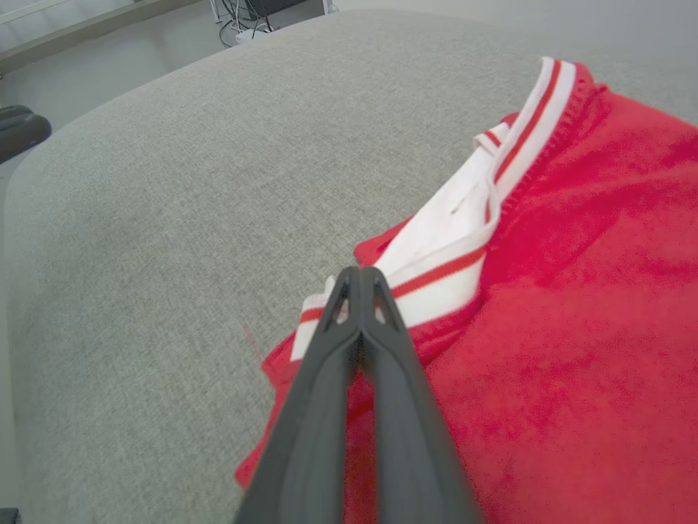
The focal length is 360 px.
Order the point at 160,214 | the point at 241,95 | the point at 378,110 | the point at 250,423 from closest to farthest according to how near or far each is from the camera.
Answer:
1. the point at 250,423
2. the point at 160,214
3. the point at 378,110
4. the point at 241,95

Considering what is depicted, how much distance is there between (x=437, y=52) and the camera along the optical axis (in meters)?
0.305

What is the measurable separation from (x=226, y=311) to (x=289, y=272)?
0.029 metres

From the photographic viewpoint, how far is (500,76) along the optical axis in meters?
0.260

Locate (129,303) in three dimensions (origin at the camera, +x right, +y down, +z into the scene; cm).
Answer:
(-9.3, 1.8, 15.5)

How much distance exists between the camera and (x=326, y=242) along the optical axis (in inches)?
6.31

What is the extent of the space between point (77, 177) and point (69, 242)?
0.063 meters

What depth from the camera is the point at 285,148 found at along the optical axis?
21.4 cm

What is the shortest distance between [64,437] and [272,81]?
0.860 ft

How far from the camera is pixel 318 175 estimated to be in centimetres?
19.3

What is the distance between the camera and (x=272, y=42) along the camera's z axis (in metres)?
0.355

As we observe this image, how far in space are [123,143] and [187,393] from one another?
0.198 m

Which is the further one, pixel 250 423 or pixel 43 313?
pixel 43 313

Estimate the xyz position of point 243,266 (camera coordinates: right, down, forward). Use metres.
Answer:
(-0.046, 0.002, 0.158)

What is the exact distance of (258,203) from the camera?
0.604ft

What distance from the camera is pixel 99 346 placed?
14.5 cm

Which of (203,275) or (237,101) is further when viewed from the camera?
(237,101)

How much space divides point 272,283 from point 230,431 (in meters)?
0.057

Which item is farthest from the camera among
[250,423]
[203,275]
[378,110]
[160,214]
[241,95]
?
[241,95]

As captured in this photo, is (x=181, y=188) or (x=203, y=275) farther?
(x=181, y=188)

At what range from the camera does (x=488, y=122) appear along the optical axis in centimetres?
21.1

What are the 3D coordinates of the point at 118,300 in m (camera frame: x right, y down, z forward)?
(-0.099, 0.017, 0.157)

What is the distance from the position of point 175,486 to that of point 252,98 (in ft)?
0.808
